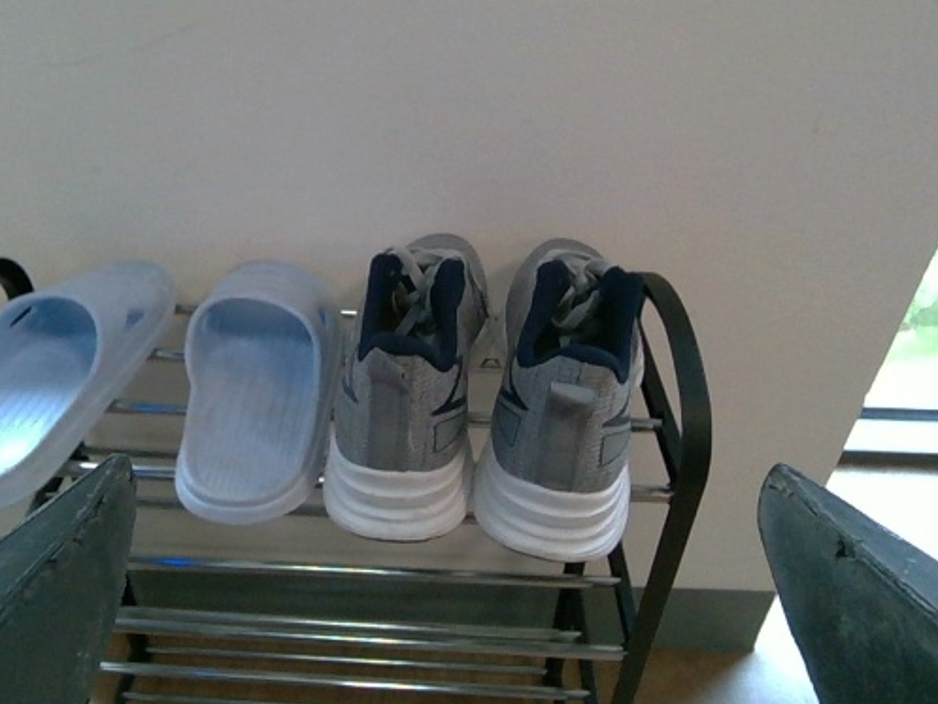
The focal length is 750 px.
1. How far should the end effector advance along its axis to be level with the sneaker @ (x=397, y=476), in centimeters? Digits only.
22.7
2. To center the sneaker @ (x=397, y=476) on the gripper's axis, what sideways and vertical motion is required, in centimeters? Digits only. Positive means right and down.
-0.4, 20.5
